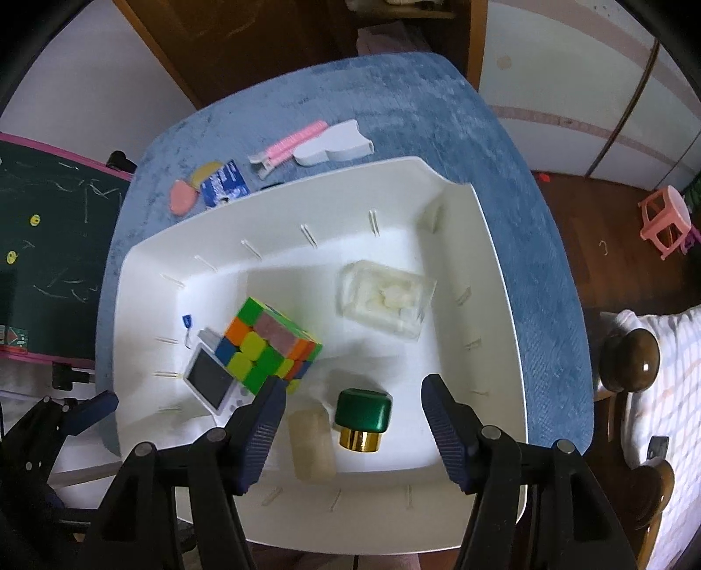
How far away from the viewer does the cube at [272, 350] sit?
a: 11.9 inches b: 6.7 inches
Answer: b
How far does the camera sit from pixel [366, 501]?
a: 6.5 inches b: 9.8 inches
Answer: a
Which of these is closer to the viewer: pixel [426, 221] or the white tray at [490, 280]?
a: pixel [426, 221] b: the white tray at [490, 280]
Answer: b
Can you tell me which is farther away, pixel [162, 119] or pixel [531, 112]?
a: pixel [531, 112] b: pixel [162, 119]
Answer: b
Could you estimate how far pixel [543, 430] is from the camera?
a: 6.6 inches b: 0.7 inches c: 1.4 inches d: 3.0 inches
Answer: a
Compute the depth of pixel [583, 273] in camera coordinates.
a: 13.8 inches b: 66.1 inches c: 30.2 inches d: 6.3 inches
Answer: c
